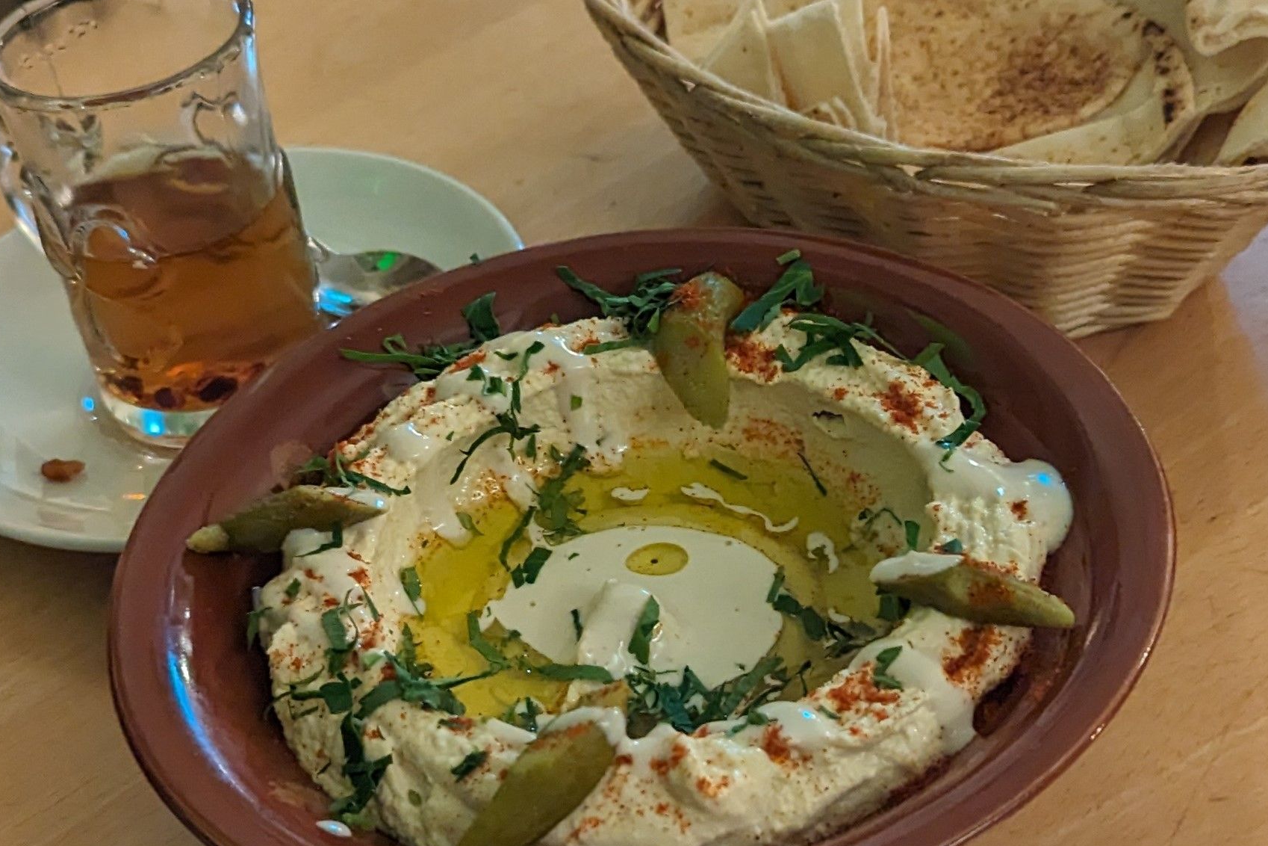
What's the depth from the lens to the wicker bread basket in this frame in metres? 0.530 m
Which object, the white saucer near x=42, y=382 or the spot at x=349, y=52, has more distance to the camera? The spot at x=349, y=52
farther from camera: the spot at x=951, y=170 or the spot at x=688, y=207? The spot at x=688, y=207
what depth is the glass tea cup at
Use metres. 0.560 m
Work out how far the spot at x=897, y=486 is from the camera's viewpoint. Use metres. 0.496 m
